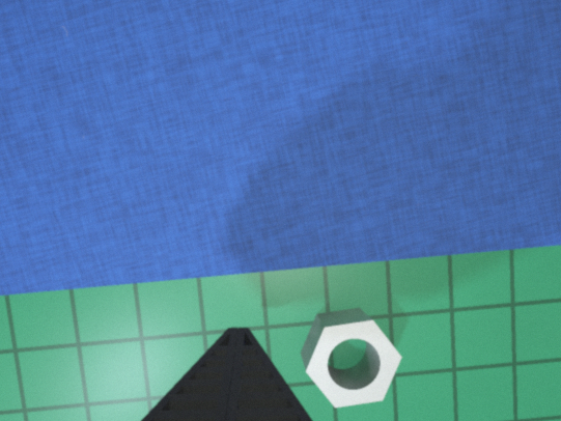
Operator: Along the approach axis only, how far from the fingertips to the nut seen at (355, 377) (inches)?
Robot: It's 0.5 inches.
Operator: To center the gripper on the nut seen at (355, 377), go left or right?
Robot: Right for the nut seen at (355, 377).
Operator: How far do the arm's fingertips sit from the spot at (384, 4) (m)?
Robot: I'd put it at 0.172 metres.
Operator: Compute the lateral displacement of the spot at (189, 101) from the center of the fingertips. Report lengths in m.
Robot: 0.025 metres to the left or so.
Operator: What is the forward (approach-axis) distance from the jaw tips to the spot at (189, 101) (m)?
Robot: Roughly 0.052 metres ahead of the tips.
